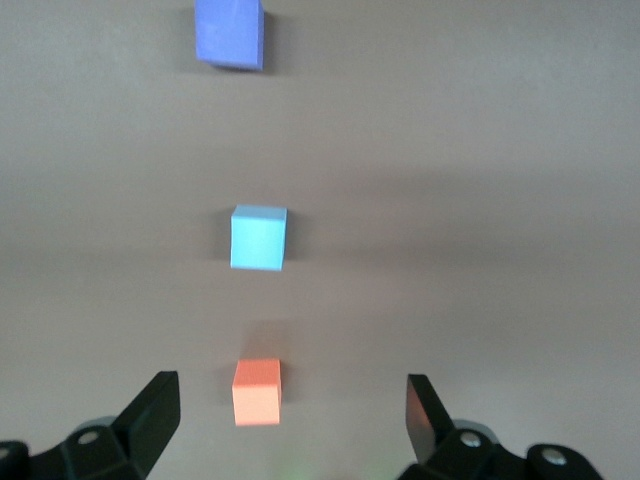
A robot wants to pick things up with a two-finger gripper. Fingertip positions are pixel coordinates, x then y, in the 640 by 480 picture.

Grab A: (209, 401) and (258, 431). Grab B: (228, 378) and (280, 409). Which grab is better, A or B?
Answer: B

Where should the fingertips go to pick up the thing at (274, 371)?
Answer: [[229, 391], [286, 389]]

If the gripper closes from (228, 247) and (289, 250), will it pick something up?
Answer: Yes

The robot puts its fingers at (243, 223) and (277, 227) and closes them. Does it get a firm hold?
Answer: No

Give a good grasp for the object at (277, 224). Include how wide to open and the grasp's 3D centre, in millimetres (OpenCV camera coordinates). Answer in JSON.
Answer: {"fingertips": [[226, 233], [292, 237]], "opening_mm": 79, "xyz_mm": [-76, -7, 469]}

